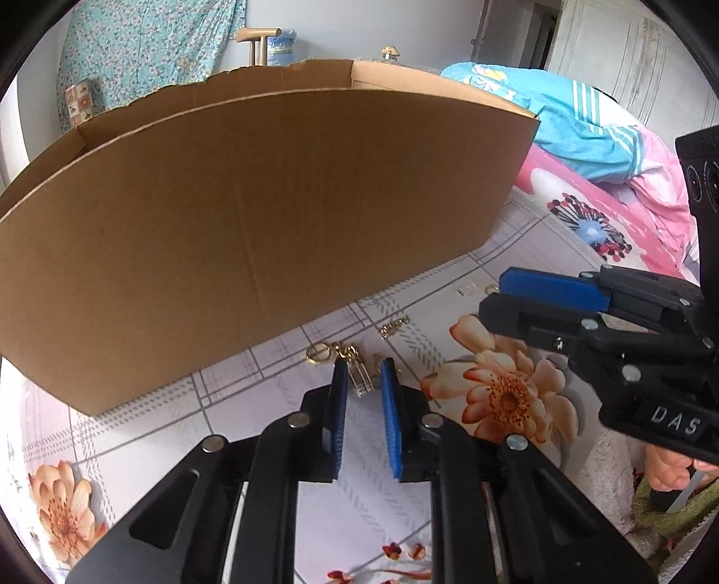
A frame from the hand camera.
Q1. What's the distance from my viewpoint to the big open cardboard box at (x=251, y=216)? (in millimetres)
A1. 76 millimeters

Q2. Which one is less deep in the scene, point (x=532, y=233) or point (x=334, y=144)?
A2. point (x=334, y=144)

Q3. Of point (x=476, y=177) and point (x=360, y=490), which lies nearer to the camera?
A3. point (x=360, y=490)

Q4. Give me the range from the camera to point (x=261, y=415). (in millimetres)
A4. 115 millimeters

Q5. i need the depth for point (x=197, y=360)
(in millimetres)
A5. 114 millimeters

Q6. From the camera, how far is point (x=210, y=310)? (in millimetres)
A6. 96 millimeters

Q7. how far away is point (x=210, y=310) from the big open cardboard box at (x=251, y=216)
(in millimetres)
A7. 43 millimeters

